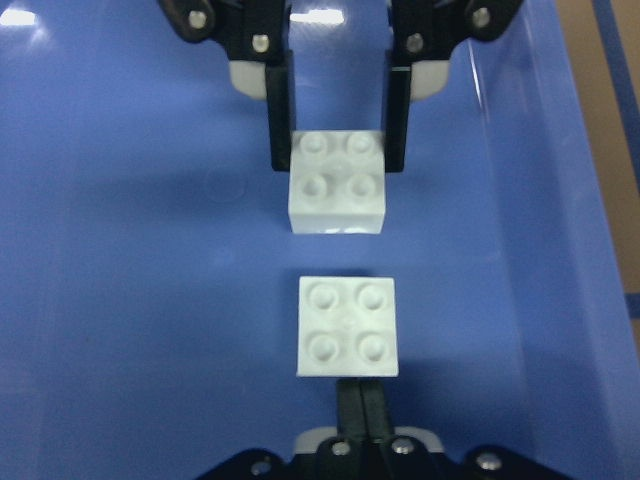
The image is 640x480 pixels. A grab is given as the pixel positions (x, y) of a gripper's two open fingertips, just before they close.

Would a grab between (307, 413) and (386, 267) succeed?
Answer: Yes

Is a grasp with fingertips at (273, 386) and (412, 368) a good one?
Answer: Yes

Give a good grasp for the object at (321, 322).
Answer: [[265, 330], [415, 332]]

